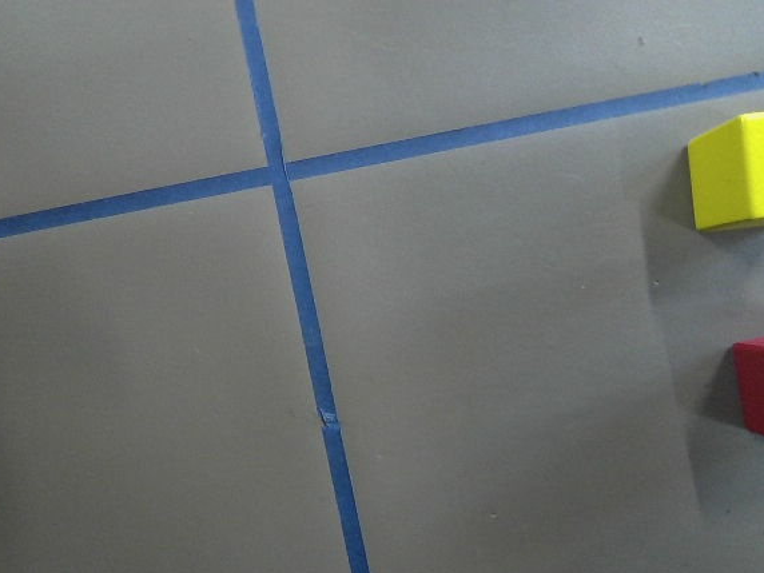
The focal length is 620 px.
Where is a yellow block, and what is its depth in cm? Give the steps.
Pixel: (745, 159)
Opposite edges: (741, 117), (751, 224)
Size in pixels = sqrt((751 - 741)**2 + (224 - 117)**2) = 107 px
Physical size ~ 5.1 cm
Distance = focal length * physical size / size in pixels = 620 * 5.1 / 107 = 29.6 cm
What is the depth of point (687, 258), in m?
0.34
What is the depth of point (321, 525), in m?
0.34
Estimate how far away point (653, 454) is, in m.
0.34
